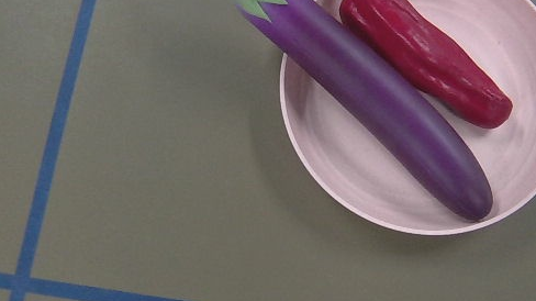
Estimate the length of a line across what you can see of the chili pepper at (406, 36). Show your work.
Real span ≈ 3.6 cm
Opposite edges: (387, 60), (424, 17)
Span in the image = √((424 − 387)² + (60 − 17)²) = 57 px
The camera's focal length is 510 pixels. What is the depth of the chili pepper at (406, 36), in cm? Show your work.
Depth = focal length × real span / span in the image = 510 × 3.6 / 57 = 32.2 cm
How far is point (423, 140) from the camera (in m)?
0.323
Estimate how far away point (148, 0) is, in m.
0.379
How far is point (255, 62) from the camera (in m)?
0.372
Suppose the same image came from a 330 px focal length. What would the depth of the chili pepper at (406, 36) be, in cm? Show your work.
Depth = focal length × real span / span in the image = 330 × 3.6 / 57 = 20.8 cm
